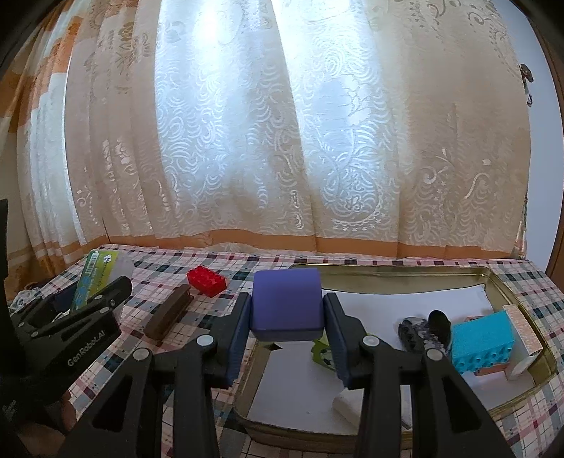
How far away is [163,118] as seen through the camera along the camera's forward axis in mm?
327

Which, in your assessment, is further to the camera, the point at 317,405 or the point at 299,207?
the point at 299,207

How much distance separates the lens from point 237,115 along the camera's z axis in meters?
0.34

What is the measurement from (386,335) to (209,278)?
0.25 m

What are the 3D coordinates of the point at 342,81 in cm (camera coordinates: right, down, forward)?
(8.7, -21.7, 26.0)

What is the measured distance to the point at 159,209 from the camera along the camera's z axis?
0.42m

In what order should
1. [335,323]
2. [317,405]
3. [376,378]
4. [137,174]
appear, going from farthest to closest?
[137,174], [317,405], [335,323], [376,378]

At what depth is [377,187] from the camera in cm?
31.5

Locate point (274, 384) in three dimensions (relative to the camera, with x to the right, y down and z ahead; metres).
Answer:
(-0.007, 0.131, 0.153)

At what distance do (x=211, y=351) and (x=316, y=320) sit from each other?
0.06 metres

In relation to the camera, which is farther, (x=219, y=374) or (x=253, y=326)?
(x=253, y=326)

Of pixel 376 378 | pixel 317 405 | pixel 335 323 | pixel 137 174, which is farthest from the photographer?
pixel 137 174

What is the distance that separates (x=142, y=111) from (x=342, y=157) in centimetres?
39.4

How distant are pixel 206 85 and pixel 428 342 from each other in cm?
50.9

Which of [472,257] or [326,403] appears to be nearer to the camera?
[326,403]

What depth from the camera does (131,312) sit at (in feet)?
0.82

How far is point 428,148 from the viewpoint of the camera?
0.900 ft

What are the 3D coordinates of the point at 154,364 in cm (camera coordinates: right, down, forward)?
(-4.8, 4.9, 6.0)

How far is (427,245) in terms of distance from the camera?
13.11 inches

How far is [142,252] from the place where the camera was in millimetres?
446

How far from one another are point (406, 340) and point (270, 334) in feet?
0.47

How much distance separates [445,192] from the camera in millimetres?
288

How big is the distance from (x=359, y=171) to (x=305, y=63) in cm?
19.2
